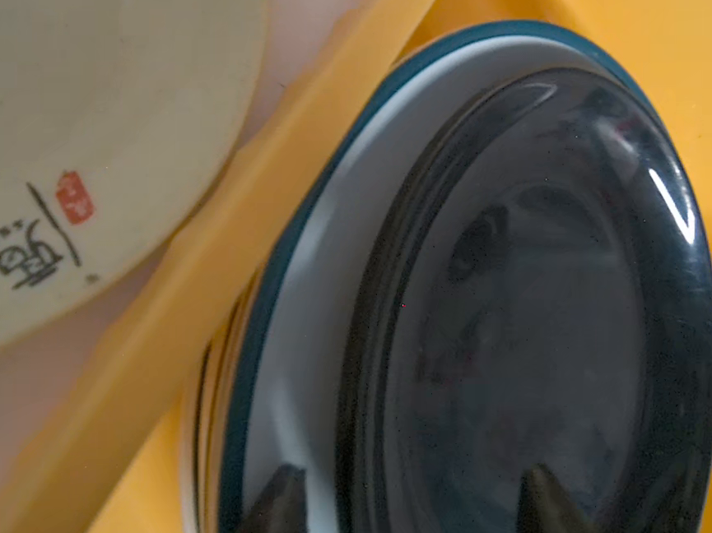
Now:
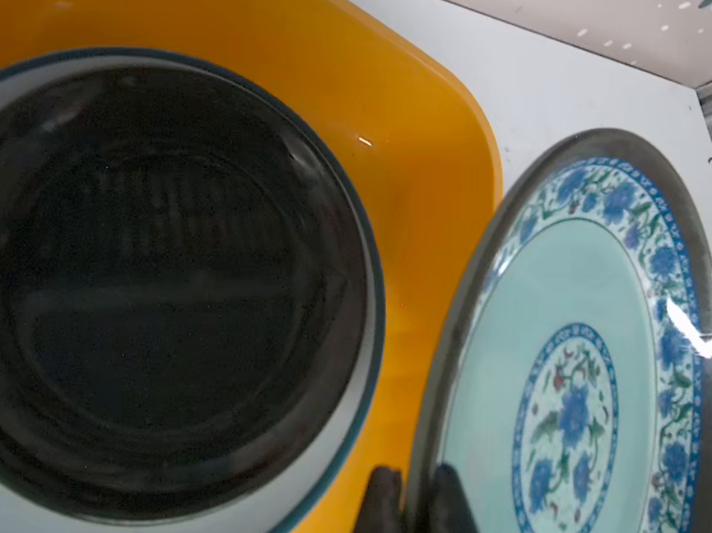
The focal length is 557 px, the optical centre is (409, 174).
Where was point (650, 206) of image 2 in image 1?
out of view
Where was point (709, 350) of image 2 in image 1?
out of view
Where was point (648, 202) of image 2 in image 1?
out of view
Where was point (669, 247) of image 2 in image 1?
out of view
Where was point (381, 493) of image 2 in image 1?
on the gripper
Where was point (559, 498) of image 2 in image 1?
out of view
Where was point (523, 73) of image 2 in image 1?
out of view
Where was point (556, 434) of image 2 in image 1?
out of view
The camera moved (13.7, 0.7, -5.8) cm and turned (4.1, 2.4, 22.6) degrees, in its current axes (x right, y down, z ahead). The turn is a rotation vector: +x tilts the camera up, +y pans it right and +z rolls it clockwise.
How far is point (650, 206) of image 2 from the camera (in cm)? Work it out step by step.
In image 1: out of view, so can't triangulate
Depth by eye ≈ 16.3 cm
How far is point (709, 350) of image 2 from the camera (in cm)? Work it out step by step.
In image 1: out of view, so can't triangulate
Depth by eye ≈ 18.3 cm
